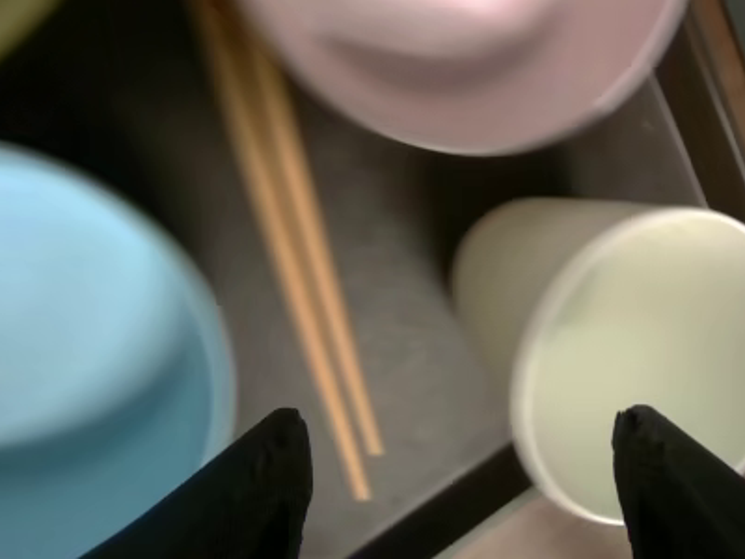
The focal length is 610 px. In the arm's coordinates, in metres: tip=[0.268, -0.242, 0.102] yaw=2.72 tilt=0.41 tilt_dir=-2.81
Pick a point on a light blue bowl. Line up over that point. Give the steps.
Light blue bowl: at (45, 362)
Going straight down, the gripper lands at: (352, 271)
Error right in the image ≈ -0.090 m
Error up in the image ≈ -0.022 m
Image right, in the arm's axes = (cos(yaw), sin(yaw)) = (cos(2.72), sin(2.72)) = (-0.912, 0.409)
Image up, in the arm's axes = (-sin(yaw), cos(yaw)) = (-0.409, -0.912)
Move = error right × image right + error up × image up = -0.090 × (-0.912, 0.409) + (-0.022) × (-0.409, -0.912) = (0.091, -0.017) m
New position = tip + move = (0.268, -0.242) + (0.091, -0.017) = (0.359, -0.259) m
Distance to move = √(0.091² + (-0.017)²) = 0.093 m
Already lined up (within 0.02 m)? 0.093 ≥ 0.02, so no
